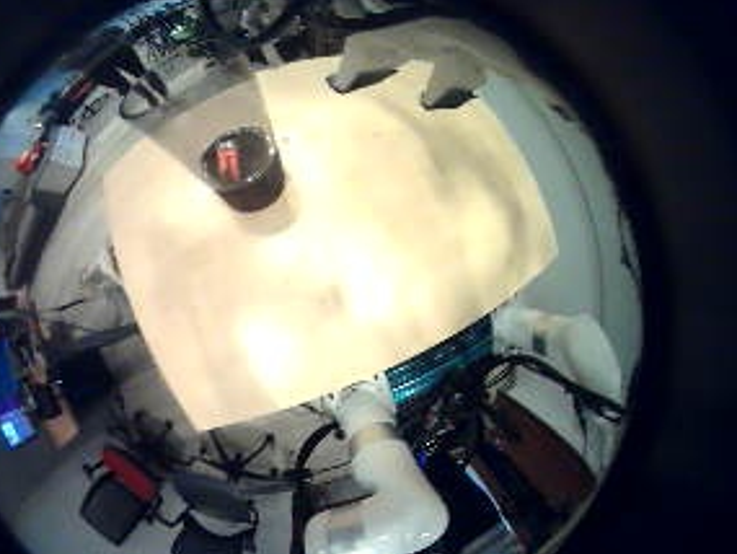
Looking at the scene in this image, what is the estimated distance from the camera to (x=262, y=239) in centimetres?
29.5

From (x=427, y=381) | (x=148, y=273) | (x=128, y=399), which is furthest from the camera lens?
(x=128, y=399)

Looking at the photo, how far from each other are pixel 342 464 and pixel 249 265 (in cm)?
165.6

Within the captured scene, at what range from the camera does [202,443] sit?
2.346ft

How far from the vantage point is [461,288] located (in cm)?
40.8

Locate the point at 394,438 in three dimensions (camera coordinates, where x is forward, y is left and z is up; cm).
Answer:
(23.8, -5.9, -23.4)

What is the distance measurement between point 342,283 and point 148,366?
1.582 meters

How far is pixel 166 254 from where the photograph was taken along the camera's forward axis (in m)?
0.235

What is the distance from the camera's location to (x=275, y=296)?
0.298m

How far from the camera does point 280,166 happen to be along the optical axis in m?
0.260

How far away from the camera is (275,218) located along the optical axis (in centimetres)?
30.4

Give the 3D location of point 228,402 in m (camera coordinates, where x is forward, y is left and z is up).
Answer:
(0.255, 0.259, -0.245)

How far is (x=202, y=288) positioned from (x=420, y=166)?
0.484 meters

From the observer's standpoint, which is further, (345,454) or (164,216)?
(345,454)

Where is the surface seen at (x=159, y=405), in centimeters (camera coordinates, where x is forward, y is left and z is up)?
(63.1, 147.9, -91.7)

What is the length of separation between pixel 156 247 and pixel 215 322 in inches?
8.08

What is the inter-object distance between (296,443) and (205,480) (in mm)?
698

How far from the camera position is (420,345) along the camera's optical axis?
1.234 feet

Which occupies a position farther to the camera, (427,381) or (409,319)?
(427,381)

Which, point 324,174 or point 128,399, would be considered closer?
point 324,174

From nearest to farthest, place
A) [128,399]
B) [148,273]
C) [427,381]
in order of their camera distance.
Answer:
[148,273]
[427,381]
[128,399]

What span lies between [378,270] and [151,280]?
0.445 m

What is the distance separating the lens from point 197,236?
0.848 ft
